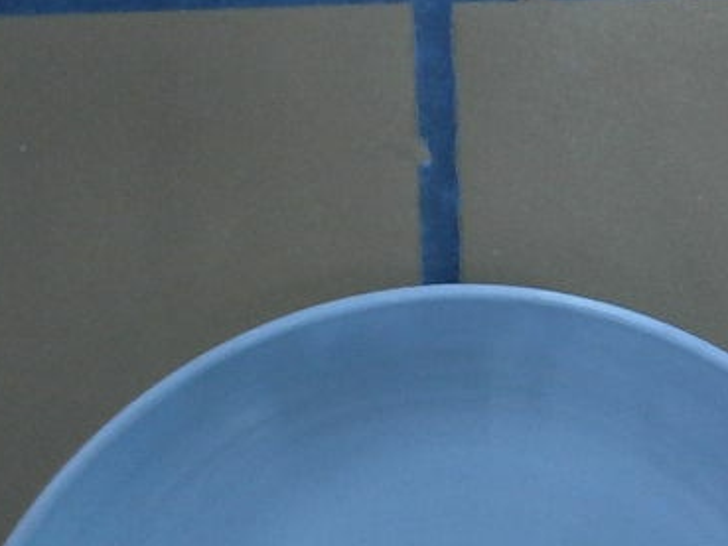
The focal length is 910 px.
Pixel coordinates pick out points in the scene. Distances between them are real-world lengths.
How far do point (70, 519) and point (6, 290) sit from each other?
63 millimetres

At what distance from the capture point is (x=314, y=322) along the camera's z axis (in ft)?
0.60

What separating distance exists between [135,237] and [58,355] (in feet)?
0.11

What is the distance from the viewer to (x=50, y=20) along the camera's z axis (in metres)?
0.23

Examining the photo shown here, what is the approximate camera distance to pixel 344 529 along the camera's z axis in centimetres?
19.5

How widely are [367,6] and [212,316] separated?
8.5cm

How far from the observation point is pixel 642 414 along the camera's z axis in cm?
19.1

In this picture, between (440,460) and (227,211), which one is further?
(227,211)

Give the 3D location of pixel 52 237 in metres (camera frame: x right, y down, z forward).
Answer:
(-0.073, -0.008, 0.219)

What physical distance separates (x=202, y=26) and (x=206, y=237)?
0.177ft

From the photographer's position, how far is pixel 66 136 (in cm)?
22.5

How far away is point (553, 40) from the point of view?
223 millimetres

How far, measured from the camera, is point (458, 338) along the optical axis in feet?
0.63

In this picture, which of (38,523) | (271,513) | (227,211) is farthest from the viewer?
(227,211)

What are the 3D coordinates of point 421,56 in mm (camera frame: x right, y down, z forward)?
(14, -53, 224)

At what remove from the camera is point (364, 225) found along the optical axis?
0.21m

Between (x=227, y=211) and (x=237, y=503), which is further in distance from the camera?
(x=227, y=211)

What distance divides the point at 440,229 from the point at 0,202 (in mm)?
104

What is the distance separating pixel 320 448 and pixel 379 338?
1.13 inches

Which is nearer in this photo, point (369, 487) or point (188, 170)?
point (369, 487)

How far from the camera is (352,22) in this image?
0.747 ft

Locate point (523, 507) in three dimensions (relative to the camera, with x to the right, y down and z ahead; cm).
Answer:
(3.5, 5.1, 19.3)

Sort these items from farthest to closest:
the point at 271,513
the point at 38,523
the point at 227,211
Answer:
the point at 227,211 → the point at 271,513 → the point at 38,523
